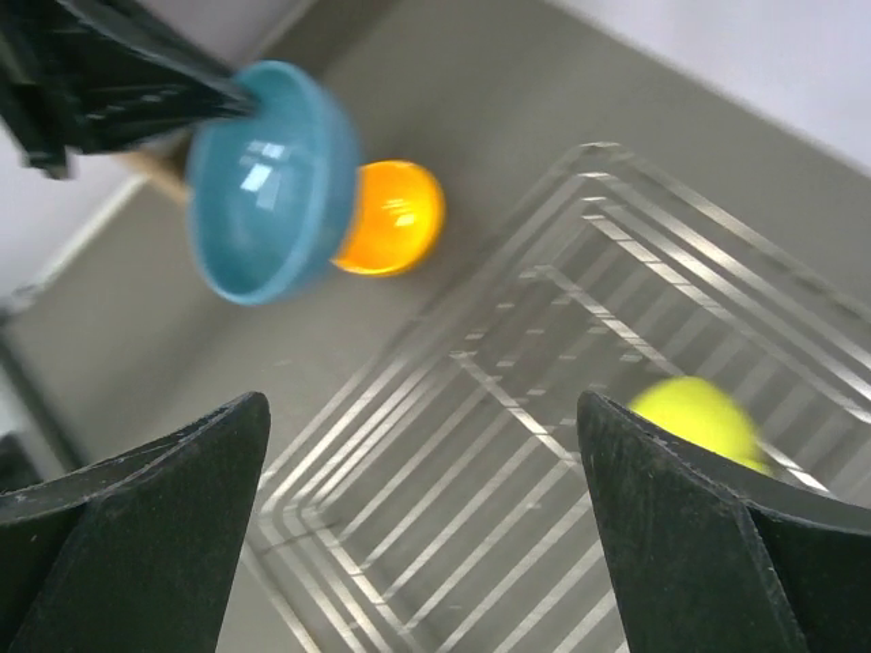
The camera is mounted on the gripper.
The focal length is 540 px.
### i need to know: does the blue bowl near [270, 173] go farther from the camera or closer to the camera when it's moved to the orange bowl near [398, 223]? Format: JSON
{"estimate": "farther"}

### Looking across the image horizontally, which side of the gripper fingers is the orange bowl near [398, 223] on? Format: JSON
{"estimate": "left"}

### In the camera view, which horizontal direction from the gripper is the blue bowl near [270, 173] in? Format: JSON
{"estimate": "left"}

